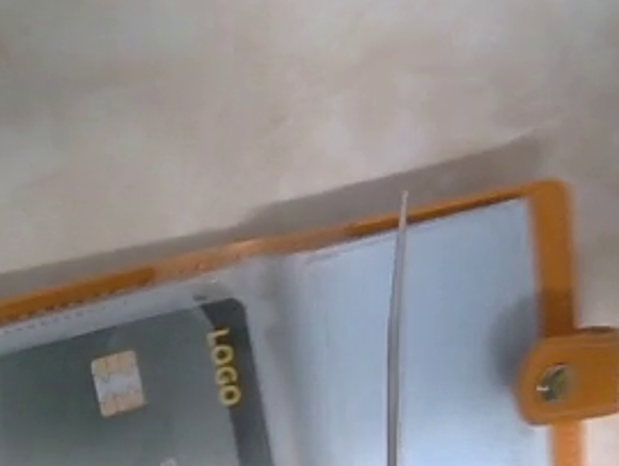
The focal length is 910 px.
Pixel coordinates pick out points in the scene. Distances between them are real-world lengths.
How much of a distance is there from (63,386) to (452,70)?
112mm

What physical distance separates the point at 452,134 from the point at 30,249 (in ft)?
0.32

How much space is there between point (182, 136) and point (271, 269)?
0.03 meters

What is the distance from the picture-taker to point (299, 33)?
0.634ft

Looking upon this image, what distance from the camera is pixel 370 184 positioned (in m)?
0.20

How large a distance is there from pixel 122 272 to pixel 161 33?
0.05m

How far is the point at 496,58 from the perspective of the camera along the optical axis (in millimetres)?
218

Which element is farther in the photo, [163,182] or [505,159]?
[505,159]

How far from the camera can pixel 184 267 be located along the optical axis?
0.18 m

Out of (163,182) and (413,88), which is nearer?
(163,182)

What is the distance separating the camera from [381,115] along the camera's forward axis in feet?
0.67

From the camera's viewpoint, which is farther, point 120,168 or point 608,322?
point 608,322

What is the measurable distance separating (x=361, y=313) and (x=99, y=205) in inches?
2.27

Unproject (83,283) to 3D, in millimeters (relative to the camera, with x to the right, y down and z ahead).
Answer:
(-42, 10, 172)

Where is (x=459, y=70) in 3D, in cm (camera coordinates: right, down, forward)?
(3.5, -3.8, 21.4)

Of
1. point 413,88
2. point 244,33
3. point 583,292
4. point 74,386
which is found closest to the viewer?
point 74,386

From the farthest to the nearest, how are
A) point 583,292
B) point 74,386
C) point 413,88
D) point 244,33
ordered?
point 583,292 → point 413,88 → point 244,33 → point 74,386

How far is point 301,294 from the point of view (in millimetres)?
186

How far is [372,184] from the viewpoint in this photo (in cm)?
20.4

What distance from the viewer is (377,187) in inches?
8.06

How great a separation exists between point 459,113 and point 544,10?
0.04 metres

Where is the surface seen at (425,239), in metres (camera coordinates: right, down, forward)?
(0.026, 0.002, 0.198)

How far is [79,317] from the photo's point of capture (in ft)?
0.54
